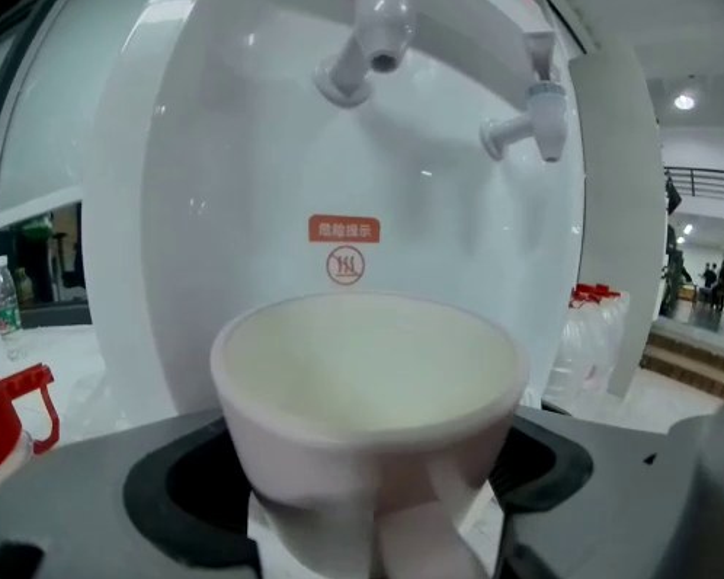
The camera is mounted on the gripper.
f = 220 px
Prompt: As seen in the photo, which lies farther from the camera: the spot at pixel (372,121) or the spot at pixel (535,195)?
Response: The spot at pixel (535,195).

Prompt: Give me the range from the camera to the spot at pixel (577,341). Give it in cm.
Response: About 42.7 cm.

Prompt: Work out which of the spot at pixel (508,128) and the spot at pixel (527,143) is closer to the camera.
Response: The spot at pixel (508,128).

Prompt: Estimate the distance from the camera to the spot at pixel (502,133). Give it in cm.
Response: About 11.0 cm.

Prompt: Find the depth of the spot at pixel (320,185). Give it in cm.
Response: About 11.2 cm.

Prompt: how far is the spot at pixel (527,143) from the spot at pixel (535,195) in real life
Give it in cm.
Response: About 4.2 cm.

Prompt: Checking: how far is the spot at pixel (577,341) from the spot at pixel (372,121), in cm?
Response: About 69.5 cm.

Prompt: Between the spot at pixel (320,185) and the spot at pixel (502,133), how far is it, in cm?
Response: About 12.0 cm.

